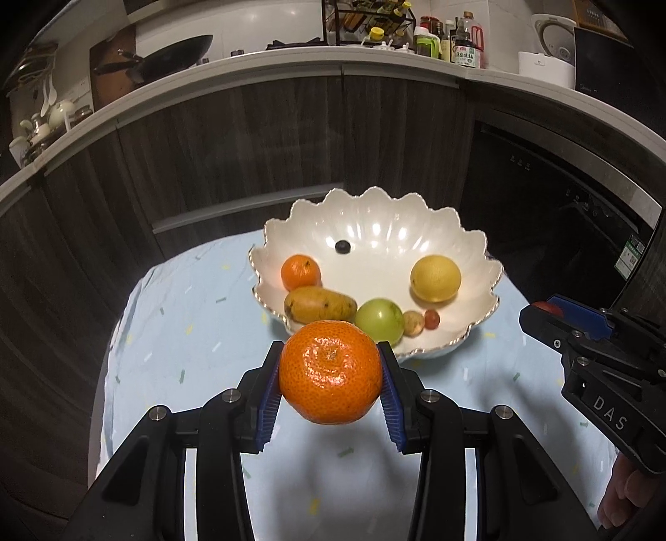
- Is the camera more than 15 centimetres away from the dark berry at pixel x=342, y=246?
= yes
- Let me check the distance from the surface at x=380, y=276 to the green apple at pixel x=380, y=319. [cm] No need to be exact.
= 11
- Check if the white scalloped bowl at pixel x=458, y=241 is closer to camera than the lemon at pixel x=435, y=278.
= no
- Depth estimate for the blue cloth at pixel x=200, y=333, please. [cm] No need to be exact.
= 27
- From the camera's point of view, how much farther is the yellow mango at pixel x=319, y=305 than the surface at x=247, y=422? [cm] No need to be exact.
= 18
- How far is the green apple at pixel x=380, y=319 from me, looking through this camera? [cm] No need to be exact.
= 22
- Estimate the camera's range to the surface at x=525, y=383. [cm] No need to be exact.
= 20
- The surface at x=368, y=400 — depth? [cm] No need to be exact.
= 9
